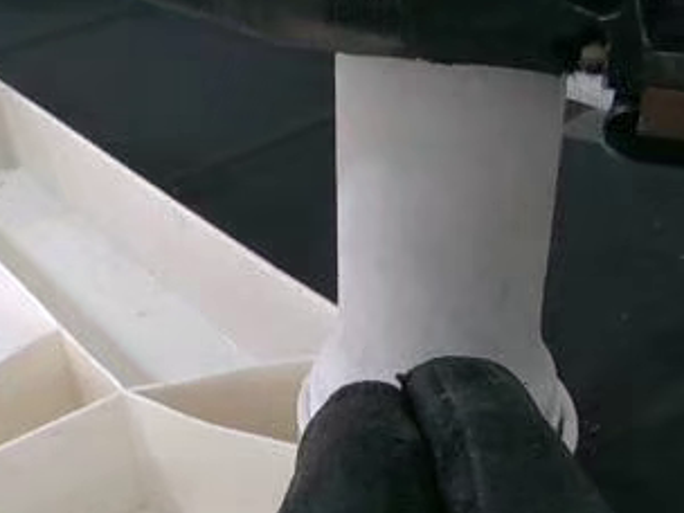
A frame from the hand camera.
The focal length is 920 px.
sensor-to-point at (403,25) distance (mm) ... 104
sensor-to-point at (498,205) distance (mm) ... 138
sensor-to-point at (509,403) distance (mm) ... 79
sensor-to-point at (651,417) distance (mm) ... 239
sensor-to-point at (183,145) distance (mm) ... 367
